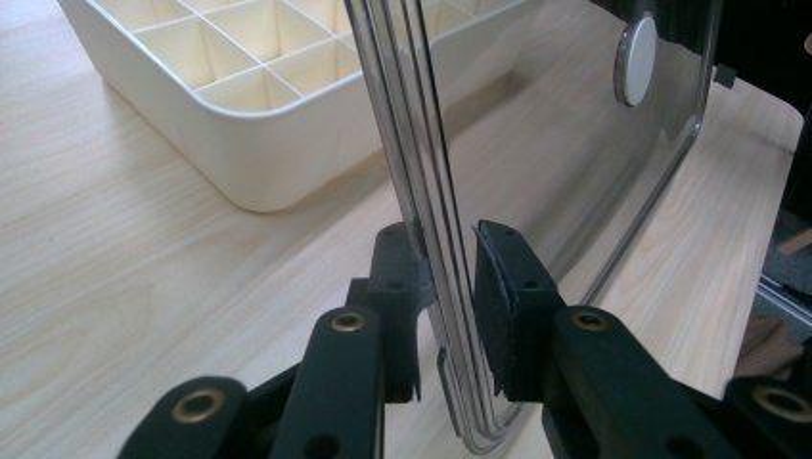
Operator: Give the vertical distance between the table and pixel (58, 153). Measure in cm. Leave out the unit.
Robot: 0.0
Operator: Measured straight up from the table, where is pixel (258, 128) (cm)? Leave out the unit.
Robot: 7.3
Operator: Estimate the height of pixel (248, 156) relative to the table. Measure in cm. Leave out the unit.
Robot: 5.2
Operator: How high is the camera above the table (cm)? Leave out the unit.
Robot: 20.0
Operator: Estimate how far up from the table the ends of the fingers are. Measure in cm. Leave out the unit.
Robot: 10.7
